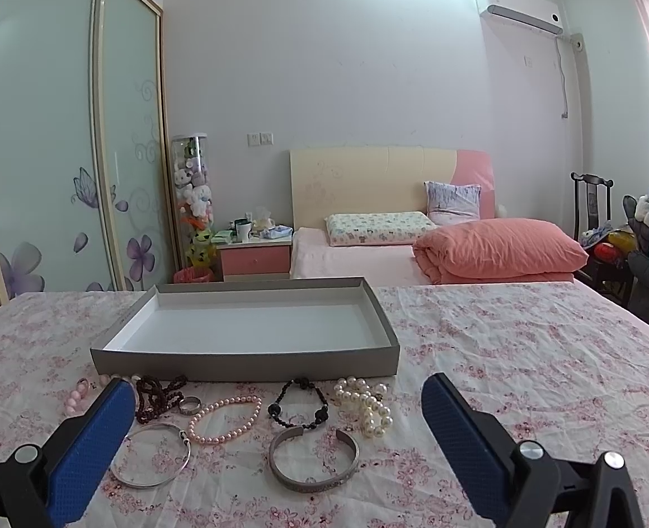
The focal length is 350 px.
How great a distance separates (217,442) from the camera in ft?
0.793

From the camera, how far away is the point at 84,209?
1.305 meters

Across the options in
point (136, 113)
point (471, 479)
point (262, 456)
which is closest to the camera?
point (471, 479)

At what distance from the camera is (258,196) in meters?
2.369

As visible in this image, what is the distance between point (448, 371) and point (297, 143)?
7.172 feet

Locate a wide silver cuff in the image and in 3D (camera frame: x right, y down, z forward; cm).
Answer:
(313,458), at (-0.5, 14.6, 23.1)

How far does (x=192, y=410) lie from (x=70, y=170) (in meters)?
1.455

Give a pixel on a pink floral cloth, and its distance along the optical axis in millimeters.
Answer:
(502, 364), 338 millimeters

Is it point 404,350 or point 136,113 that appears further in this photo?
point 136,113

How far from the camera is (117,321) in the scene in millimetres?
374

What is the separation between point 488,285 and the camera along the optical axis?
1.881 ft

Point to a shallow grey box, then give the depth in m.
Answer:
[245,333], 0.419 m

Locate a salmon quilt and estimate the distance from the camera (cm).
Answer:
(497, 248), 121.8 cm

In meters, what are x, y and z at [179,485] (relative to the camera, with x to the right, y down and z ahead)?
(-0.099, 0.159, 0.194)

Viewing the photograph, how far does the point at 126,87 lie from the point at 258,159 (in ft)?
3.401

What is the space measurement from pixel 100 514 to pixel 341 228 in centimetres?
192.3

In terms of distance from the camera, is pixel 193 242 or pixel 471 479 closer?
pixel 471 479

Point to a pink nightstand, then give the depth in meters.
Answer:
(253, 258), 2.121 meters

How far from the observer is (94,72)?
1.247 metres

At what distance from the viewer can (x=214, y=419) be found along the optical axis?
270 millimetres

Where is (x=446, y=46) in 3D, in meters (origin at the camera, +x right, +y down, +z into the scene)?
(0.966, -1.625, 2.109)

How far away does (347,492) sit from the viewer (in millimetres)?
199

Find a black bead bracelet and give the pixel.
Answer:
(300, 403)
